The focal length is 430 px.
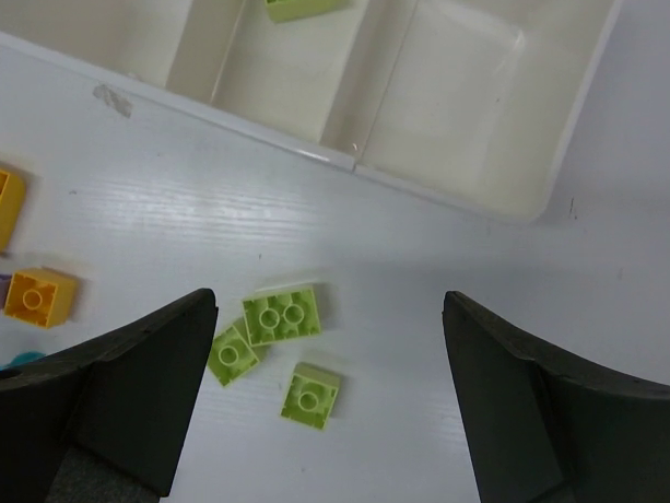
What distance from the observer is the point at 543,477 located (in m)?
0.074

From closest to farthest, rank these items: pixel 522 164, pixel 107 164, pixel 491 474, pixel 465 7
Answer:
pixel 491 474 < pixel 522 164 < pixel 465 7 < pixel 107 164

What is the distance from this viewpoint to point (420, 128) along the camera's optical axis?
0.282 m

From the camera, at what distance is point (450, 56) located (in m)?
0.277

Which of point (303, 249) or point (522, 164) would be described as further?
point (303, 249)

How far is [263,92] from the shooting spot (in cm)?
28.4

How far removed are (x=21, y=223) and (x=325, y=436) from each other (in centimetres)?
26.2

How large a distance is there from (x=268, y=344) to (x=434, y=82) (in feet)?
0.688

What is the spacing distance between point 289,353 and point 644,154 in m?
0.273

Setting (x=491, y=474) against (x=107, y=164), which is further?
(x=107, y=164)

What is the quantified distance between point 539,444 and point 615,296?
0.846 ft

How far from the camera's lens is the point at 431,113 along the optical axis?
0.281 meters

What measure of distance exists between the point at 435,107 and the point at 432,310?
135 mm

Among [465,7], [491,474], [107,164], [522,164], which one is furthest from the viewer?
[107,164]

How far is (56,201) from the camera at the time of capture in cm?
30.1

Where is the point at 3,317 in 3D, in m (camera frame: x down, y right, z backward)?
(0.047, -0.237, -0.310)

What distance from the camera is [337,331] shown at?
0.296m

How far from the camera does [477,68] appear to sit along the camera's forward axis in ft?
0.909

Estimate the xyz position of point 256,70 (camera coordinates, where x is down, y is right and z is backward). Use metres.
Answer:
(-0.120, -0.052, -0.283)

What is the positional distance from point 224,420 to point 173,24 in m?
0.274

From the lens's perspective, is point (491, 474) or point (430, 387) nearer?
point (491, 474)

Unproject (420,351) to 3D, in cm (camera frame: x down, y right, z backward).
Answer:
(6.9, 5.8, -29.4)

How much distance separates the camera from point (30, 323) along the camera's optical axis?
284 millimetres
